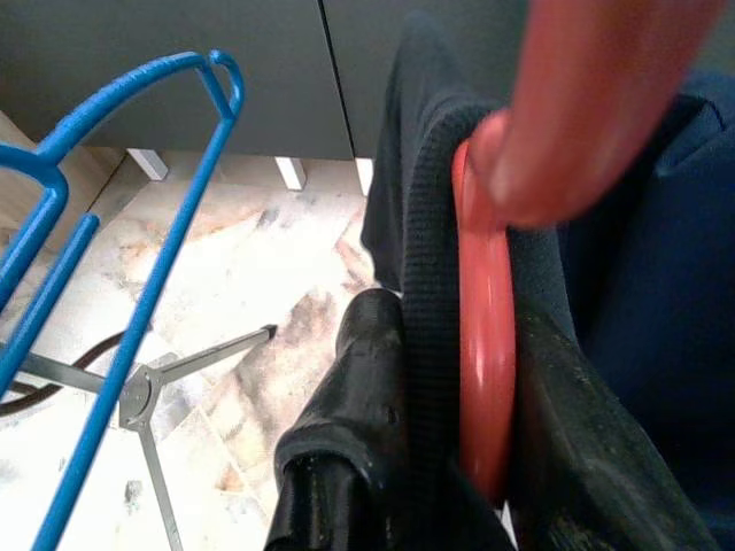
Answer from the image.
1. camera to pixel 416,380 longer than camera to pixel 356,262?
no
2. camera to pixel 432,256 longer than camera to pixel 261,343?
no
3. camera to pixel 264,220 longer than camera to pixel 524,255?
yes
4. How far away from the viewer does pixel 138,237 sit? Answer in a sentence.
That's 1163 millimetres.
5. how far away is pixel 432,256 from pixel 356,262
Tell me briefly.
Just about 933 millimetres.
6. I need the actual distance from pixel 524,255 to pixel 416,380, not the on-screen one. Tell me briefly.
~32 millimetres
